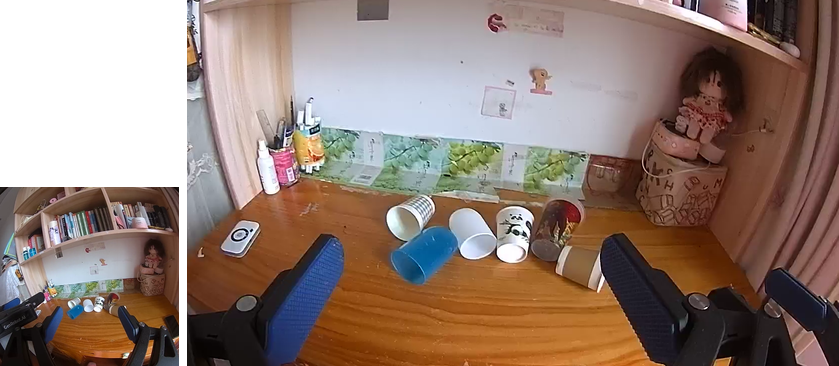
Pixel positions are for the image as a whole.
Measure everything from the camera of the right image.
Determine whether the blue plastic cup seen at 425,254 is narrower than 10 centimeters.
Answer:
yes
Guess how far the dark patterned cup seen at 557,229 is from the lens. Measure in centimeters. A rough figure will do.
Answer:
The camera is 52 centimeters from the dark patterned cup seen at 557,229.
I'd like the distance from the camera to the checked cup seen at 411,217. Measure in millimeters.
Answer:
It's about 571 millimeters away.
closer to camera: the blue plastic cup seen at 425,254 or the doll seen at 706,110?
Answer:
The blue plastic cup, by the look of it.
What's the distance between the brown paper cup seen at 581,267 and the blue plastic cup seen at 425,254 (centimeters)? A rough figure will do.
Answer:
roughly 25 centimeters
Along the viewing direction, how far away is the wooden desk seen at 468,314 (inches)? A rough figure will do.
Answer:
It's 16 inches away.
